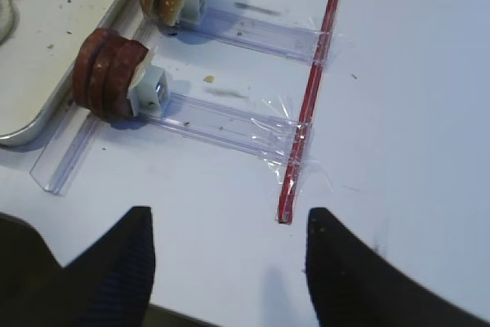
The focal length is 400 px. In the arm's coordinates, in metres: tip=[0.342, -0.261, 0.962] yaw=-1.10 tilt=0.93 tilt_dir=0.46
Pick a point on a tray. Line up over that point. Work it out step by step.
Tray: pixel (17, 84)
Where the gripper would land: (224, 297)
Offset right in the image ≈ -0.175 m
Offset up in the image ≈ 0.167 m
Image right, in the arm's axes = (cos(yaw), sin(yaw)) = (cos(-1.10), sin(-1.10)) = (0.454, -0.891)
Image up, in the arm's axes = (-sin(yaw), cos(yaw)) = (0.891, 0.454)
Move = offset right × image right + offset up × image up = -0.175 × (0.454, -0.891) + 0.167 × (0.891, 0.454) = (0.069, 0.232) m
New position = tip + move = (0.342, -0.261) + (0.069, 0.232) = (0.411, -0.029) m
Length of the move = √(0.069² + 0.232²) = 0.242 m
Already lined up (within 0.02 m)? 0.242 ≥ 0.02, so no
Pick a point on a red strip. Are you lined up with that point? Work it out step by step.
Red strip: pixel (287, 196)
Where the gripper would land: (224, 297)
Offset right in the image ≈ 0.047 m
Offset up in the image ≈ 0.071 m
Image right, in the arm's axes = (cos(yaw), sin(yaw)) = (cos(-1.10), sin(-1.10)) = (0.454, -0.891)
Image up, in the arm's axes = (-sin(yaw), cos(yaw)) = (0.891, 0.454)
Move = offset right × image right + offset up × image up = 0.047 × (0.454, -0.891) + 0.071 × (0.891, 0.454) = (0.085, -0.010) m
New position = tip + move = (0.342, -0.261) + (0.085, -0.010) = (0.427, -0.271) m
Length of the move = √(0.085² + (-0.010)²) = 0.086 m
Lined up (within 0.02 m)? 0.086 ≥ 0.02, so no
